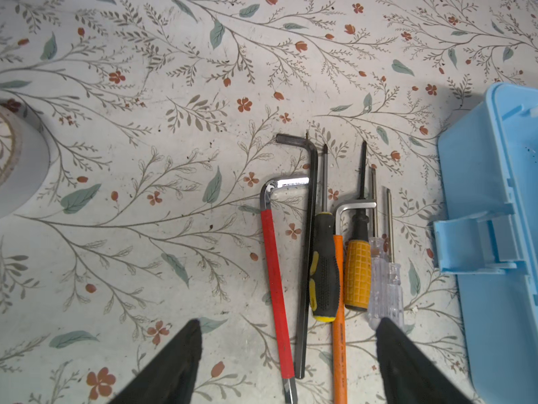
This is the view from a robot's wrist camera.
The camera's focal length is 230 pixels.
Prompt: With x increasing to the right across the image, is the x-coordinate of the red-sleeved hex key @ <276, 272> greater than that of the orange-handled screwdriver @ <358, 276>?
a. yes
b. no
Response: b

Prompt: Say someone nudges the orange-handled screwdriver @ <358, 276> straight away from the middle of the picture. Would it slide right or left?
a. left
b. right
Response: b

